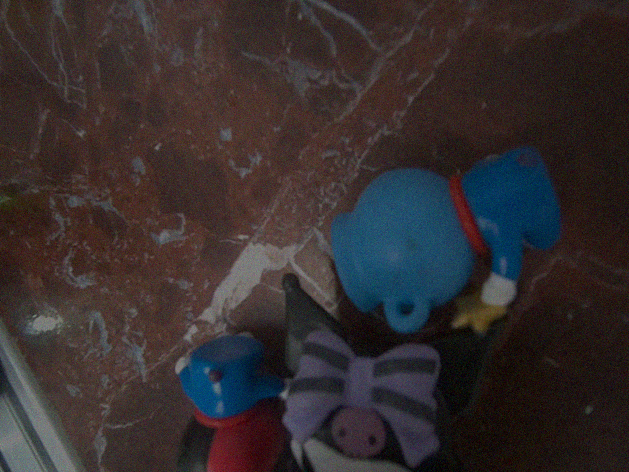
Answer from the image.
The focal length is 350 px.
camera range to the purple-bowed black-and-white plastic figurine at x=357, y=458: 6.8 cm
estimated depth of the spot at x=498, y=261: 6.5 cm
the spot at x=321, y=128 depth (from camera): 10.3 cm
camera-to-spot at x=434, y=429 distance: 6.5 cm
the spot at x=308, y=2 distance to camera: 10.2 cm
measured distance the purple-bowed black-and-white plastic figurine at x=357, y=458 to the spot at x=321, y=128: 7.9 cm
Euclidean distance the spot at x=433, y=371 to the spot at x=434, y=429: 1.0 cm
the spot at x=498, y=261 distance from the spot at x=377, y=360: 3.1 cm
